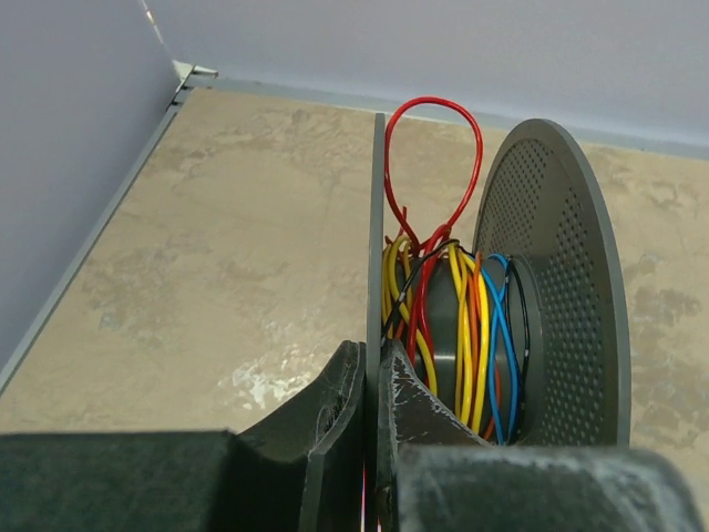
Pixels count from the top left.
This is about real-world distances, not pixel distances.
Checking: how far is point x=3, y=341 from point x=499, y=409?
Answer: 507 millimetres
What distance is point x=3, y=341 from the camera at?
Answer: 490 millimetres
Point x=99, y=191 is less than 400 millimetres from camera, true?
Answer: no
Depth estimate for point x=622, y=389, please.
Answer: 118 millimetres
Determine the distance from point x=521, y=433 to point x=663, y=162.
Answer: 469 millimetres
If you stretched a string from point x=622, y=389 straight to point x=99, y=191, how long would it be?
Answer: 582 millimetres
